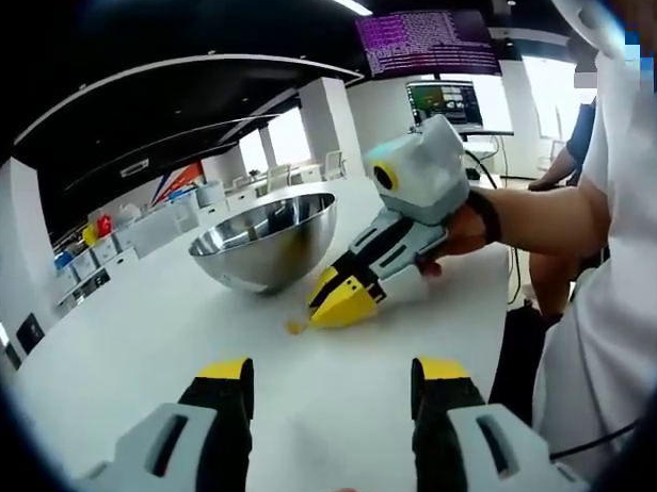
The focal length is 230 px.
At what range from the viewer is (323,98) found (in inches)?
142.81

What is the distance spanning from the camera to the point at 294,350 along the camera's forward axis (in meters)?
0.18

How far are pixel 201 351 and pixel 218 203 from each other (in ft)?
7.89

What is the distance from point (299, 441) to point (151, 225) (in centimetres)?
152.0

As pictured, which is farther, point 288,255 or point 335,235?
point 335,235

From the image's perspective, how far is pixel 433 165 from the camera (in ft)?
0.48

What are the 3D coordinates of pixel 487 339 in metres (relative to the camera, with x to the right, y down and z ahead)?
(0.124, 0.071, 0.132)

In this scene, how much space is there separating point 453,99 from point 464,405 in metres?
1.09

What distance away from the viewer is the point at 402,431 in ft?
0.31

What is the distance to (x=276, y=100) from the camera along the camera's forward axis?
4.25 m

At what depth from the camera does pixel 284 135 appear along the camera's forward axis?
5.06 meters

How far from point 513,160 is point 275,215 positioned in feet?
14.80

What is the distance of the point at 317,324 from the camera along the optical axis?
0.18m

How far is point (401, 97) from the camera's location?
11.800 feet

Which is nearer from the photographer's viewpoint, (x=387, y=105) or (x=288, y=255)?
(x=288, y=255)

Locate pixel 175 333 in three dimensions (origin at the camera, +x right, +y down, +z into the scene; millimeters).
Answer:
(-207, 115, 234)

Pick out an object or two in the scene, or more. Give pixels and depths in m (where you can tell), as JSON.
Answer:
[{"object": "stainless steel bowl", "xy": [265, 244], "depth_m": 0.192}, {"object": "white table", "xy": [134, 334]}]

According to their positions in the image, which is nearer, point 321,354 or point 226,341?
point 321,354
